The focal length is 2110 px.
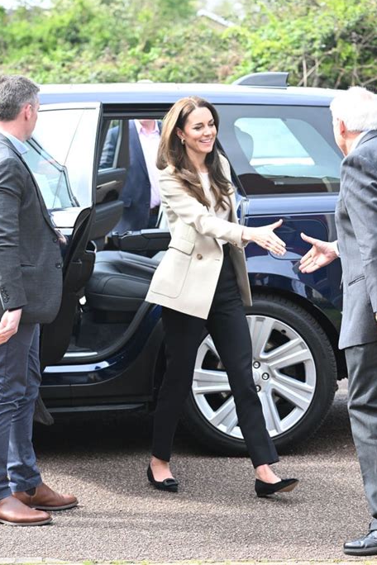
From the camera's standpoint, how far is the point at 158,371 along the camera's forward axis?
34.6 ft

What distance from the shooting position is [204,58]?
110ft

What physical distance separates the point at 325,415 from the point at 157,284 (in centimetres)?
173

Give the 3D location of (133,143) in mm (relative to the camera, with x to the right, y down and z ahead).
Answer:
(-337, -854, 12922)

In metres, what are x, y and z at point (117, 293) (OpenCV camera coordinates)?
(-0.37, 0.06, 10.91)

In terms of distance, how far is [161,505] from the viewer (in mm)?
9359

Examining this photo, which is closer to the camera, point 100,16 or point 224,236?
point 224,236

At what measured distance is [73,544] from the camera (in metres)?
8.14

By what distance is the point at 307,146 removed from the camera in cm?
1092

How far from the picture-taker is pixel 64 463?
10.7 metres

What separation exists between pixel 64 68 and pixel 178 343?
27.0 metres

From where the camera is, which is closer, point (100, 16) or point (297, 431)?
point (297, 431)

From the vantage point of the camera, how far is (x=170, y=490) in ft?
32.0

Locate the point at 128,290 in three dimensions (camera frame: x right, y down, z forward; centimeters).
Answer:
(-31, 4, 1090)

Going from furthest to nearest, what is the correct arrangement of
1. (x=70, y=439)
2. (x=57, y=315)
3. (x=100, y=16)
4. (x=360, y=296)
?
(x=100, y=16) > (x=70, y=439) > (x=57, y=315) > (x=360, y=296)

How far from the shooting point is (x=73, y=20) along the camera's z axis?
163 ft

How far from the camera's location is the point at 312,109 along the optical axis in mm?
11001

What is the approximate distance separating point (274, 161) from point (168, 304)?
1.67 m

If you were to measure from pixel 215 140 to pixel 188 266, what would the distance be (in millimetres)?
740

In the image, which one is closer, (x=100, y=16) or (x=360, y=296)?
(x=360, y=296)

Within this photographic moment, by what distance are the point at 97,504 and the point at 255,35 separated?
69.9 ft

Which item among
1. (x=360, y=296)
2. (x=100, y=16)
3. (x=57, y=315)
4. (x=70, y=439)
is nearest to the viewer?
(x=360, y=296)

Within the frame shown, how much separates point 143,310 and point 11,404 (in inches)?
74.6
